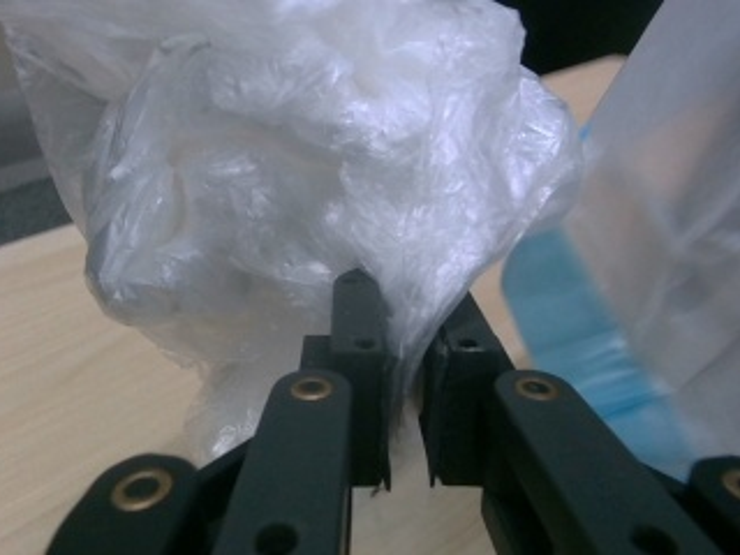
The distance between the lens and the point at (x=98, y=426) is twenty-three centimetres.
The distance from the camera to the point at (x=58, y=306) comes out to twenty-seven centimetres.
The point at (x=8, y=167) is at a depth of one hundred thirty-eight centimetres.
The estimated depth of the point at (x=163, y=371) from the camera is twenty-five centimetres.
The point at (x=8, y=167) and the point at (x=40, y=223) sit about twenty-seven centimetres from each other.
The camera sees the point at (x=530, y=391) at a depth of seven centimetres.
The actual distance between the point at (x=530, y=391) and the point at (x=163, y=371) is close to twenty-two centimetres.
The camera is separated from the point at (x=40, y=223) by one hundred twenty-seven centimetres.
